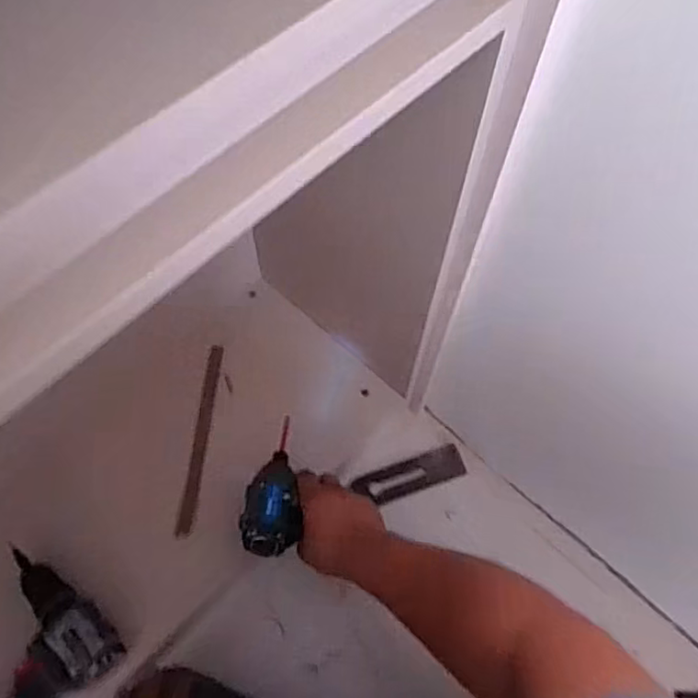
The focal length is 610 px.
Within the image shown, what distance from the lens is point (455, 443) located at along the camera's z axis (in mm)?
915

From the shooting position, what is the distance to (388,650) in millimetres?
771

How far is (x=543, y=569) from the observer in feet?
2.792

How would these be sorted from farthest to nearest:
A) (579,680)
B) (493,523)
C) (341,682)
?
1. (493,523)
2. (341,682)
3. (579,680)

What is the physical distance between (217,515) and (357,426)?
23.1 cm

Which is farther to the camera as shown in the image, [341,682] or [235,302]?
[235,302]

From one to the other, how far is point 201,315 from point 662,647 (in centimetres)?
77.7

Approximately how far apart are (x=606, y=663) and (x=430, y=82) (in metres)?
0.365

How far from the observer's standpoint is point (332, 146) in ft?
1.020

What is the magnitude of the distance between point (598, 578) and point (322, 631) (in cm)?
37.9

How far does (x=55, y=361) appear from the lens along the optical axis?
0.852ft

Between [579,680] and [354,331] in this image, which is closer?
[579,680]

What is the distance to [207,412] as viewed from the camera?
33.83 inches

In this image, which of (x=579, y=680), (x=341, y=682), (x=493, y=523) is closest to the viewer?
(x=579, y=680)

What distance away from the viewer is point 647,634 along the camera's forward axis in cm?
80.3

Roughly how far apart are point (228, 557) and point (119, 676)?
0.607 ft

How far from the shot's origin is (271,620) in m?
0.790

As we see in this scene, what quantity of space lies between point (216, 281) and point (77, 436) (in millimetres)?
301

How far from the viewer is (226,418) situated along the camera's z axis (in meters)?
0.862

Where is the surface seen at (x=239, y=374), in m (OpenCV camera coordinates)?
(-0.163, 0.039, 0.886)

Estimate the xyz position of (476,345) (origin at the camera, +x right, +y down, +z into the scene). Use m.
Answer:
(0.171, -0.003, 0.829)

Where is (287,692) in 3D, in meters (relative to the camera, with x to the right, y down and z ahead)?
(-0.078, 0.434, 0.754)

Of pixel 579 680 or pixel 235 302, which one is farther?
pixel 235 302
